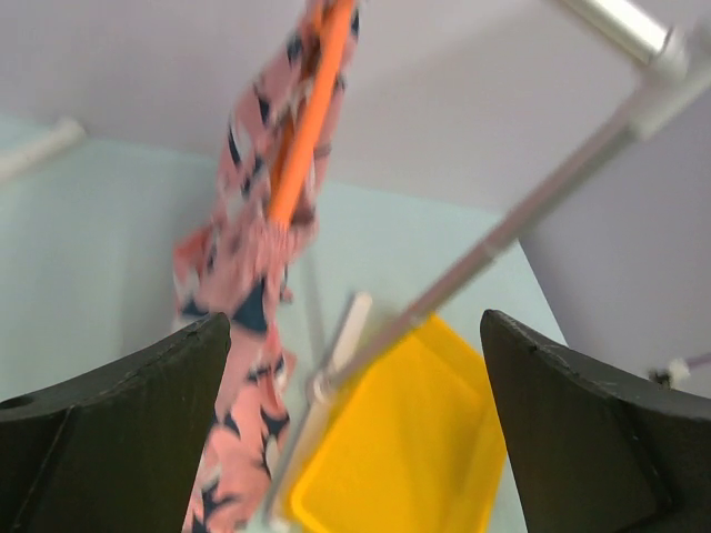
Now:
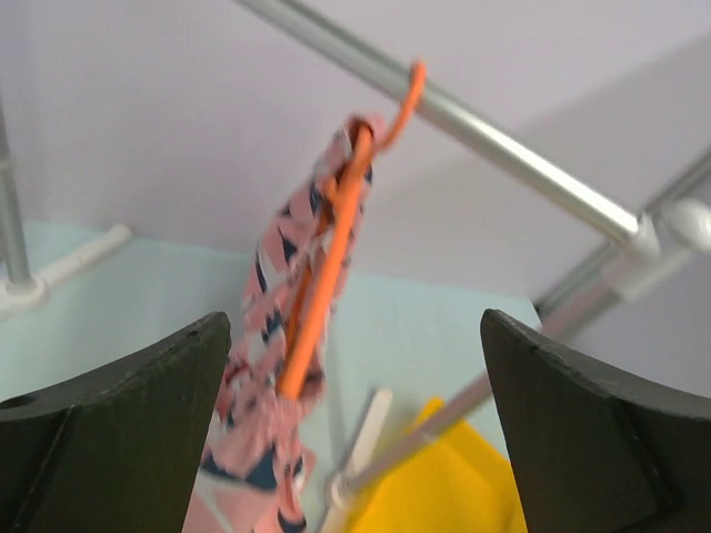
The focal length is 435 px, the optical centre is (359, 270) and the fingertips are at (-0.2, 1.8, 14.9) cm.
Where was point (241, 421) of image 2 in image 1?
[223, 265]
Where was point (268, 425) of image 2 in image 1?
[256, 255]
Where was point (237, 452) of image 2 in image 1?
[221, 289]
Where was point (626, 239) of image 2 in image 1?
[649, 59]
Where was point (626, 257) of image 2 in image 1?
[645, 83]
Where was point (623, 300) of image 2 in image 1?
[638, 137]
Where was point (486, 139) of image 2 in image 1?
out of view
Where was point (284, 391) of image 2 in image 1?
[274, 216]
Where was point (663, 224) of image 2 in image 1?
[697, 33]
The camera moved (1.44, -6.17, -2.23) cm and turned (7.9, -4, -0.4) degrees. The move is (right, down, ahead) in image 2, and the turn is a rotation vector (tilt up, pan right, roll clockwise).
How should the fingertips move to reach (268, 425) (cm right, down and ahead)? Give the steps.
Same point in image 1: (256, 255)
Lens distortion: small
Without the rotation = (256, 255) rotated by (-7.9, 4, 0.4) degrees = (287, 314)
Parallax in y = 314 - 425 = -111 px
Pixels from centre = 314 - 270 = 44 px
Depth = (focal length · move down - pixels from centre · move ahead) / parallax = (435 · (-6.17) - 44 · (-2.23)) / (-111) = (-2683.95 - (-98.12)) / (-111) = -2585.83 / (-111) = 23.3 cm
Right of the camera = (x - centre x) · depth / focal length = (268 - 359) · 23.3 / 435 = -4.9 cm
Down from the camera = (y - centre y) · depth / focal length = (425 - 270) · 23.3 / 435 = 8.3 cm
Offset = (right, down, depth) - fingertips = (-4.9, 8.3, 23.3) - (-0.2, 1.8, 14.9) = (-4.7, 6.5, 8.4) cm
Between the fingers? no
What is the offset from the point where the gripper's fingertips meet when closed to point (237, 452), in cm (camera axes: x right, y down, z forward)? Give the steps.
Same point in image 1: (221, 289)
Lens distortion: small
Without the rotation = (221, 289) rotated by (-7.9, 4, 0.4) degrees = (252, 348)
Parallax in y = 348 - 452 = -104 px
Pixels from centre = 348 - 270 = 78 px
Depth = (focal length · move down - pixels from centre · move ahead) / parallax = (435 · (-6.17) - 78 · (-2.23)) / (-104) = (-2683.95 - (-173.94)) / (-104) = -2510.01 / (-104) = 24.1 cm
Right of the camera = (x - centre x) · depth / focal length = (237 - 359) · 24.1 / 435 = -6.8 cm
Down from the camera = (y - centre y) · depth / focal length = (452 - 270) · 24.1 / 435 = 10.1 cm
Offset = (right, down, depth) - fingertips = (-6.8, 10.1, 24.1) - (-0.2, 1.8, 14.9) = (-6.6, 8.3, 9.2) cm
Between the fingers? no
